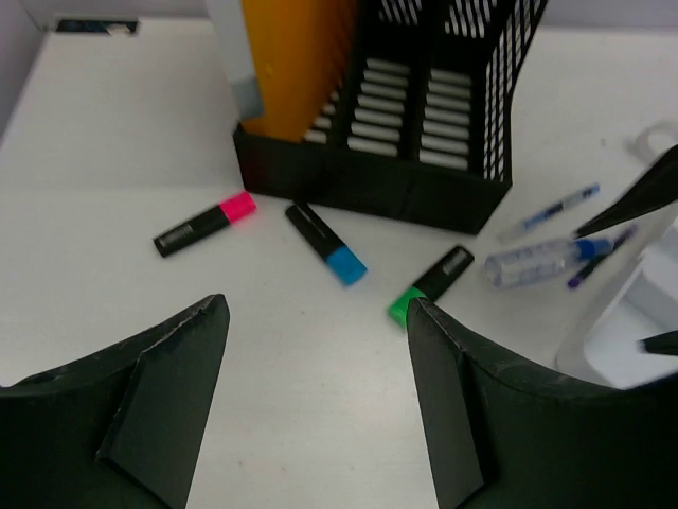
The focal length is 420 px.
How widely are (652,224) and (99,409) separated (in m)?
0.598

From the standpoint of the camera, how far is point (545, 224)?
0.478m

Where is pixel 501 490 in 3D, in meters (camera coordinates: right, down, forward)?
(0.030, 0.041, 0.072)

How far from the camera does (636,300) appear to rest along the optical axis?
425mm

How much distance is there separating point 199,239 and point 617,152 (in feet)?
1.784

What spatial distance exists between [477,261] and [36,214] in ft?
1.565

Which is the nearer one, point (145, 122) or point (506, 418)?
point (506, 418)

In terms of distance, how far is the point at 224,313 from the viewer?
149mm

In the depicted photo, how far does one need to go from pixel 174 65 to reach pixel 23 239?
309 mm

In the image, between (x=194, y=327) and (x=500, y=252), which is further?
(x=500, y=252)

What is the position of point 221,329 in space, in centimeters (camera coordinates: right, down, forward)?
(-3.8, 2.4, 14.4)

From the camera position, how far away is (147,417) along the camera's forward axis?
0.287 feet

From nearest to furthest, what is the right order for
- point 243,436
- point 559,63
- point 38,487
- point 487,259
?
point 38,487 < point 243,436 < point 487,259 < point 559,63

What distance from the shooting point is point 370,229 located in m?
0.461

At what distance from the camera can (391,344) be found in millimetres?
396

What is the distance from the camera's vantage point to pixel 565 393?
0.058 m

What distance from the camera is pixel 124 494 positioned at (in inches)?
3.17
